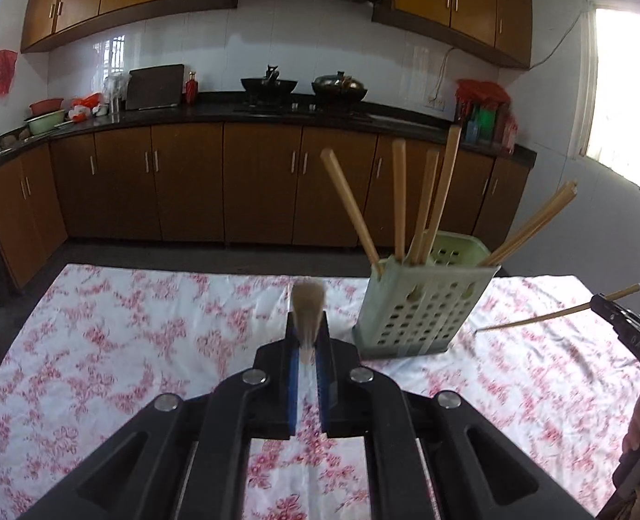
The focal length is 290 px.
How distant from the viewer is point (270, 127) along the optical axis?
1.193 metres

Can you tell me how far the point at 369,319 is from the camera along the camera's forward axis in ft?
0.972

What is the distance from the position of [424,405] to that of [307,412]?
0.210 m

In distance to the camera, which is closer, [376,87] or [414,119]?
[376,87]

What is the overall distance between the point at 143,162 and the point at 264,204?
67.7 cm

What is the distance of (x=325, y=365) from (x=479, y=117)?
214.0 cm

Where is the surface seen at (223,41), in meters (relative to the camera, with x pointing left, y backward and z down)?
(0.585, -1.311, -1.363)

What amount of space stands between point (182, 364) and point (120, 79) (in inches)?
77.41

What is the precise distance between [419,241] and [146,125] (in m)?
1.397

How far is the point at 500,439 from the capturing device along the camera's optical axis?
50 mm

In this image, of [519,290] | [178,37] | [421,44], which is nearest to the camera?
[519,290]

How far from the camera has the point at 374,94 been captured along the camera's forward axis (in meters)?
1.646

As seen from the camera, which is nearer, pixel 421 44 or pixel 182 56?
pixel 182 56

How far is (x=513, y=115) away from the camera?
5.024 ft

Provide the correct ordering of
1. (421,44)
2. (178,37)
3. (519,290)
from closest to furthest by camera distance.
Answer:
(519,290) < (178,37) < (421,44)

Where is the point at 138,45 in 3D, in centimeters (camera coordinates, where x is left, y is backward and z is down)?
(119.1, -118.4, -143.3)

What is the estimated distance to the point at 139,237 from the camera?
1.393 meters

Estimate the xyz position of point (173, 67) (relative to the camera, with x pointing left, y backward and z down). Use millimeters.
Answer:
(909, -1306, -1209)

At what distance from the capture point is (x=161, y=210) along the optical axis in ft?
4.348

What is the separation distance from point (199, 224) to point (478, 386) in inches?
56.93

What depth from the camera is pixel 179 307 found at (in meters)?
0.336

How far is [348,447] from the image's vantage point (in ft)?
0.727

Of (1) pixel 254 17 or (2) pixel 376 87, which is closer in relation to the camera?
(1) pixel 254 17
